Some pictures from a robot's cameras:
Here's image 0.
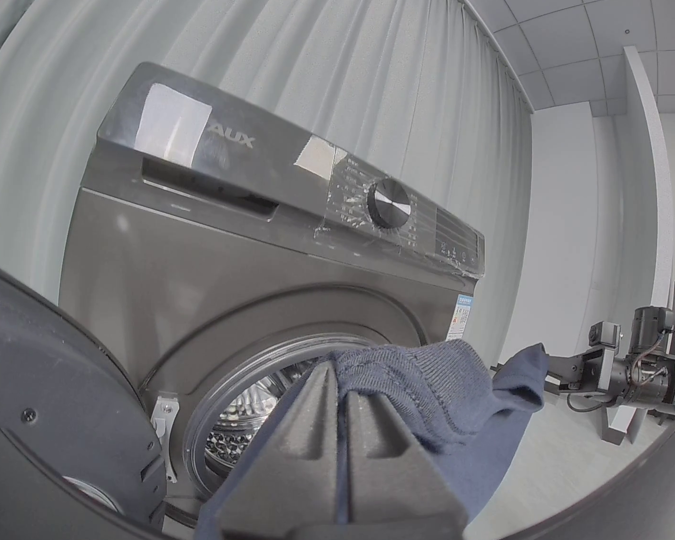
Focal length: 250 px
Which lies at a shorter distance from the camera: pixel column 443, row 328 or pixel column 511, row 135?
pixel column 443, row 328

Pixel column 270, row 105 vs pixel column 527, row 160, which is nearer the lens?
pixel column 270, row 105

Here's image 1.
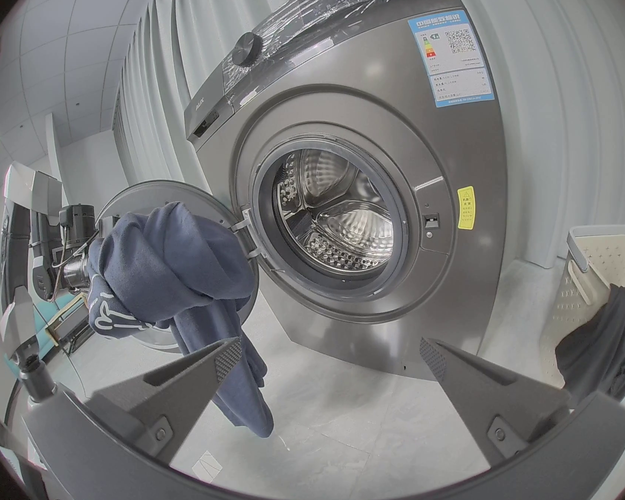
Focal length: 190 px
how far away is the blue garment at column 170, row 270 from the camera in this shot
17.0 cm

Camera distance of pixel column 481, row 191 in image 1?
17.3 cm

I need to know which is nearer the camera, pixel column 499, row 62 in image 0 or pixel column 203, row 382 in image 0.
pixel column 203, row 382 in image 0

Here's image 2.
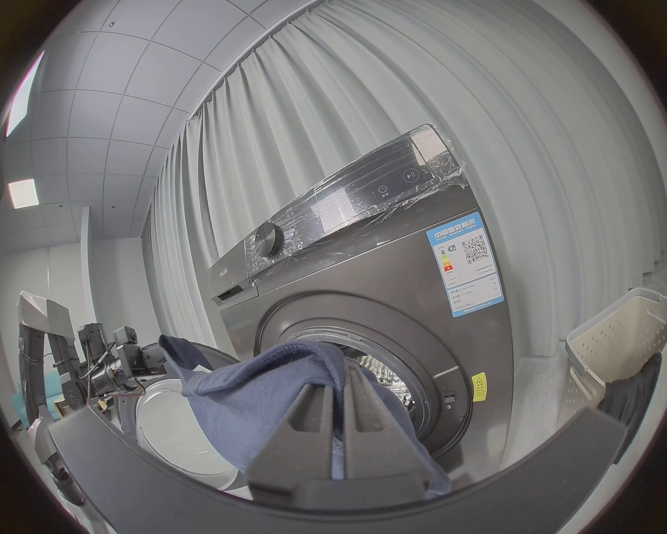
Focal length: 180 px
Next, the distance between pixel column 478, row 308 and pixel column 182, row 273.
199.7 cm

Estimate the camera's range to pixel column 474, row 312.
18.5 cm

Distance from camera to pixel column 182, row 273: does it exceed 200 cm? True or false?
false

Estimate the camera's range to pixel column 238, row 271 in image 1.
20.6 cm

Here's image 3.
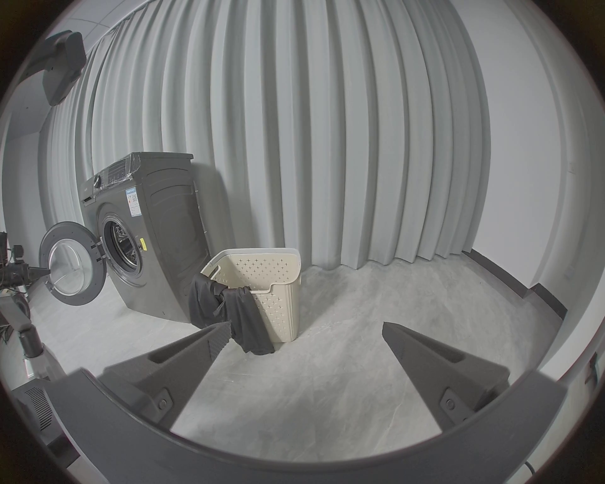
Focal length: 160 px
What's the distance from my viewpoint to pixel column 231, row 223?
101.3 cm

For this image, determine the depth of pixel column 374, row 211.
106.7 cm

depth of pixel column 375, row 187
99.9 cm

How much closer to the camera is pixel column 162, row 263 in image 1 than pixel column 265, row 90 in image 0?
46.4 cm

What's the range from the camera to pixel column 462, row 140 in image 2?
56.4 cm

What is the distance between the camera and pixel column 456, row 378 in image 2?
20.4 cm

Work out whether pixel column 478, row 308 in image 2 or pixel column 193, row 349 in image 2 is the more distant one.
pixel column 193, row 349 in image 2

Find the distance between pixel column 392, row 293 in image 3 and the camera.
92.3 cm

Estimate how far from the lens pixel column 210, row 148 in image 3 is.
87.4 cm

